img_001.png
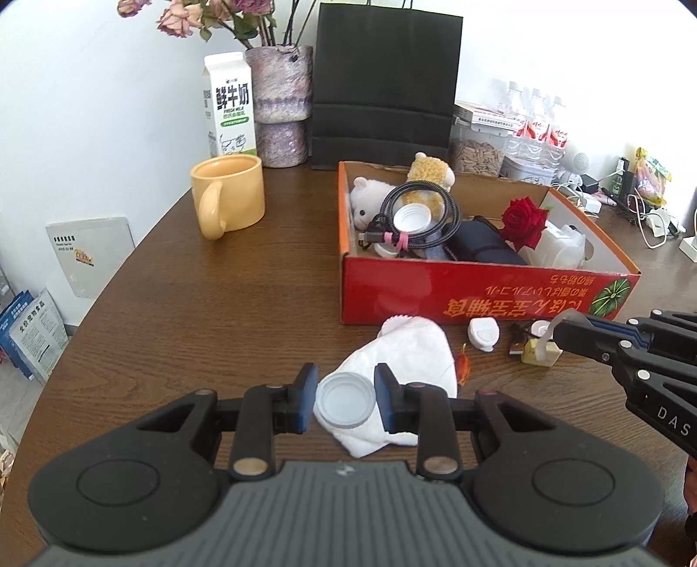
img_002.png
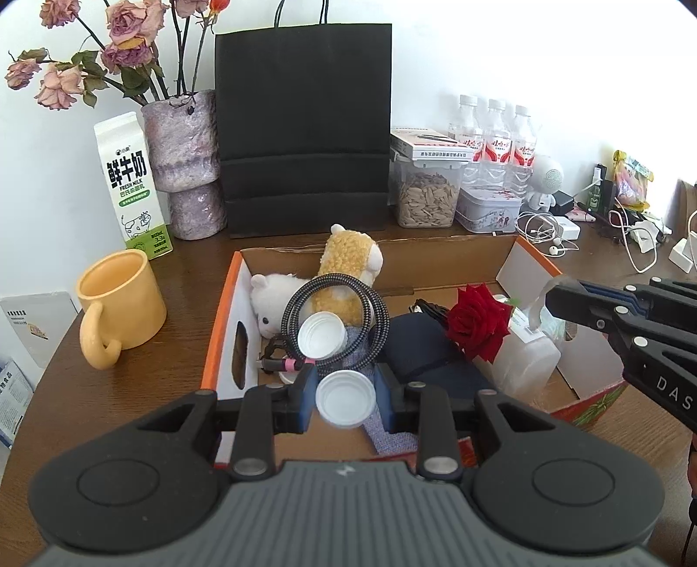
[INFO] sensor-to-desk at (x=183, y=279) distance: 0.409 m
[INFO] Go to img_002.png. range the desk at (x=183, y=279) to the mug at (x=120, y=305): 0.143 m
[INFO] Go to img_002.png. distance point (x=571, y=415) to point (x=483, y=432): 0.166 m
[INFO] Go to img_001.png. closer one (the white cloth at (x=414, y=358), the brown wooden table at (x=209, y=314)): The white cloth
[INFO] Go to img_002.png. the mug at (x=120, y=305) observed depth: 0.270 m
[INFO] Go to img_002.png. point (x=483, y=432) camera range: 0.079 m
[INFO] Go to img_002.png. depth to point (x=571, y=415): 0.180 m
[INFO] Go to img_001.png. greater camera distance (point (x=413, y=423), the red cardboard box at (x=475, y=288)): The red cardboard box at (x=475, y=288)
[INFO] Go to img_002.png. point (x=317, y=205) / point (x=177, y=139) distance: 0.241 m
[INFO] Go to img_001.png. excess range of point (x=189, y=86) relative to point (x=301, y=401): 0.456 m
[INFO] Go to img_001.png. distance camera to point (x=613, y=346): 0.130 m
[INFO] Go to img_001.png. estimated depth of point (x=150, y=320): 0.269 m
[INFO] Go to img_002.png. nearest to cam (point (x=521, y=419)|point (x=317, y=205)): Point (x=521, y=419)
